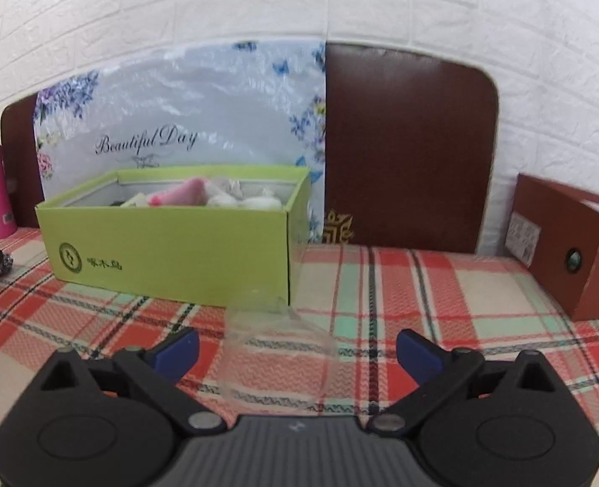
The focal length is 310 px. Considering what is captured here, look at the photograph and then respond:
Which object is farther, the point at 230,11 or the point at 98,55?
the point at 98,55

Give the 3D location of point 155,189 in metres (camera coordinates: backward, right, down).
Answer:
(-0.384, -0.193, -0.074)

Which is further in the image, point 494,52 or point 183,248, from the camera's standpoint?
point 494,52

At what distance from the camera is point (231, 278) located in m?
0.24

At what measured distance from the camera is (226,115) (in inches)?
13.56

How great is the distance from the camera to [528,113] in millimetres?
312

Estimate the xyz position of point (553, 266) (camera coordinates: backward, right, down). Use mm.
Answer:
(-257, 276, 22)

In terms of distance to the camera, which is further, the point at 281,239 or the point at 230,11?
the point at 230,11

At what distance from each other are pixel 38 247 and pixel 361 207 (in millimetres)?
475

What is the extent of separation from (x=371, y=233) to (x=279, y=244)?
19.1 cm

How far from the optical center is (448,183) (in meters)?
0.34

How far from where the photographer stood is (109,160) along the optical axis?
381 mm

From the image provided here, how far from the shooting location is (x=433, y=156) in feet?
1.10

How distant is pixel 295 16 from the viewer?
31.0 centimetres

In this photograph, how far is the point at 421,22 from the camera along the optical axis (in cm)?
29.3

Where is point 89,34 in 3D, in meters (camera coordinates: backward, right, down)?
(-0.326, -0.328, -0.335)

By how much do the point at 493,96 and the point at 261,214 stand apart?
31.7 cm

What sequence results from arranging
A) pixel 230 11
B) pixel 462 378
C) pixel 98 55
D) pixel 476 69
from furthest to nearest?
1. pixel 98 55
2. pixel 230 11
3. pixel 476 69
4. pixel 462 378

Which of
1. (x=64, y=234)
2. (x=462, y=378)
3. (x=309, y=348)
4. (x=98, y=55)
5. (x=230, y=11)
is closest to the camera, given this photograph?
(x=462, y=378)

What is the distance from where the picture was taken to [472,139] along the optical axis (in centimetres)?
32.0

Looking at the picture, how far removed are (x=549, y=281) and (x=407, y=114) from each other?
24.8cm

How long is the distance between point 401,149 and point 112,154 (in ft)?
1.27

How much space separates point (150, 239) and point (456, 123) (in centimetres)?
34.5
